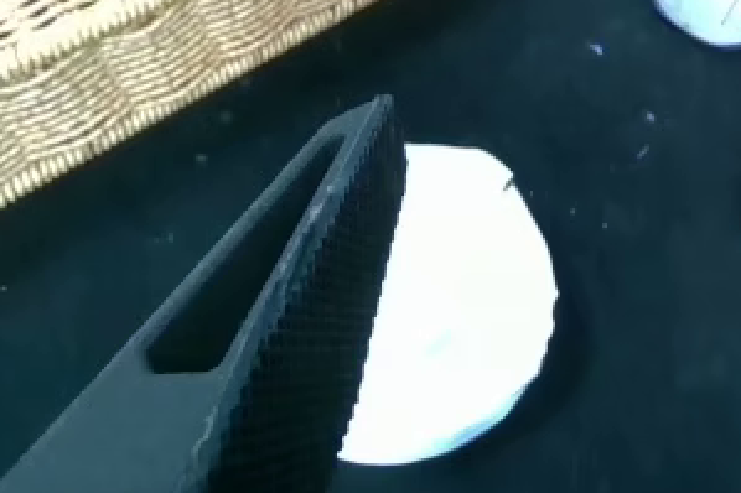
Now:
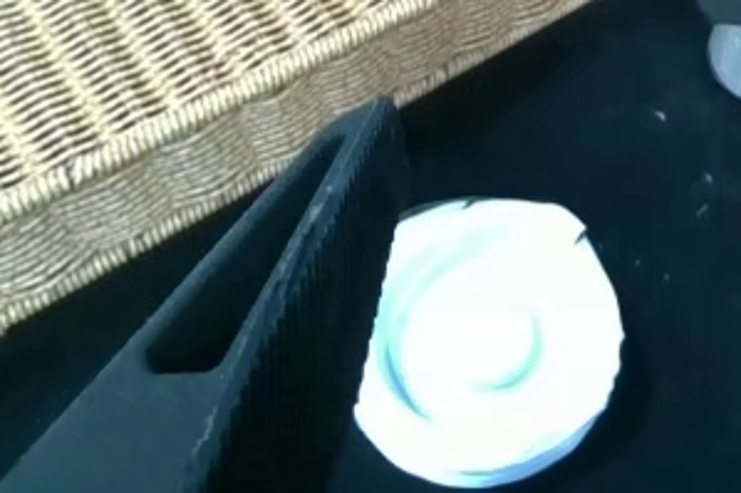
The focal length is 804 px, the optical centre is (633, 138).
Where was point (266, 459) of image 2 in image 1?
on the gripper
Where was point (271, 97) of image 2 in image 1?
[139, 29]
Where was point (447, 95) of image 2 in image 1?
[356, 27]
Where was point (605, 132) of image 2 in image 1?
[536, 68]
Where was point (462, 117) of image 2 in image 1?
[374, 52]
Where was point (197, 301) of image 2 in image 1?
on the gripper
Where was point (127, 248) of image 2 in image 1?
out of view
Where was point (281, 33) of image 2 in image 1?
out of view
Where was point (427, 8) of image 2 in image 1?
out of view
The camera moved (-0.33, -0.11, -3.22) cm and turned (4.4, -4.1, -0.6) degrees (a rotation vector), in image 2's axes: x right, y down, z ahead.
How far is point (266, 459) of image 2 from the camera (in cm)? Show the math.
Match in image 1: it moves with the camera, so can't triangulate
Depth by eye ≈ 7.8 cm
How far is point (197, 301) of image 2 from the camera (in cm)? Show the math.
Match in image 1: it moves with the camera, so can't triangulate
Depth by eye ≈ 8.3 cm
